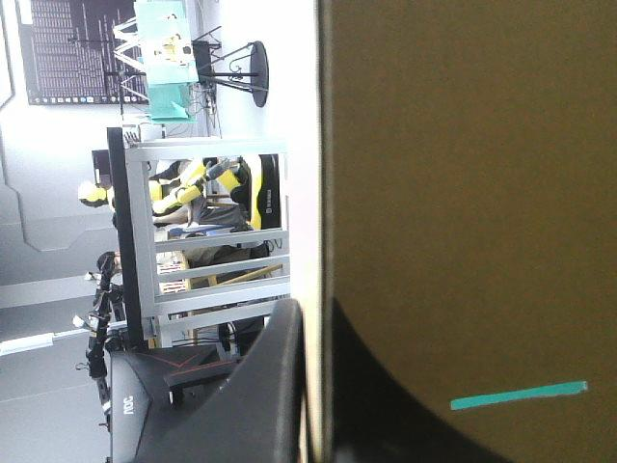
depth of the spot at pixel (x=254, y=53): 11.7 ft.
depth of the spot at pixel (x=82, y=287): 14.6 ft.
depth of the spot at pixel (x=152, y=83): 11.1 ft.
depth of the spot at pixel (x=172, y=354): 5.4 ft.
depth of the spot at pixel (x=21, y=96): 13.6 ft.
